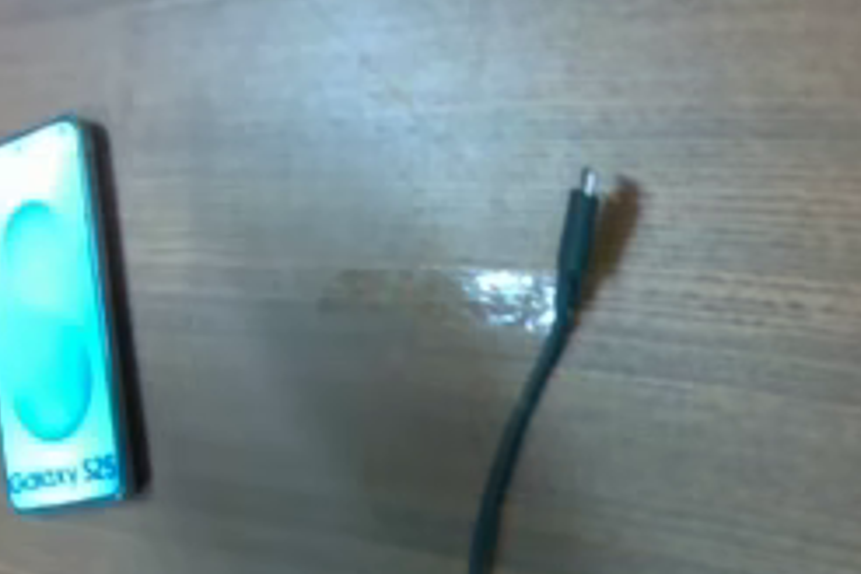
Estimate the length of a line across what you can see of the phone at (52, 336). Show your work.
Real size ≈ 14.3 cm
Opposite edges: (28, 130), (73, 502)
Size in the image = sqrt((73 - 28)^2 + (502 - 130)^2) = 375 px
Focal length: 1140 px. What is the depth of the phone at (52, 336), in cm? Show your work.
Depth = focal length * real size / size in the image = 1140 * 14.3 / 375 = 43.5 cm
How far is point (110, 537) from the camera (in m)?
0.435
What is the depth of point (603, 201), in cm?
33.4
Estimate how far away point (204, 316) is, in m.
0.407
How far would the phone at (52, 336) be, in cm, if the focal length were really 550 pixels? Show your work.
Depth = focal length * real size / size in the image = 550 * 14.3 / 375 = 21.0 cm
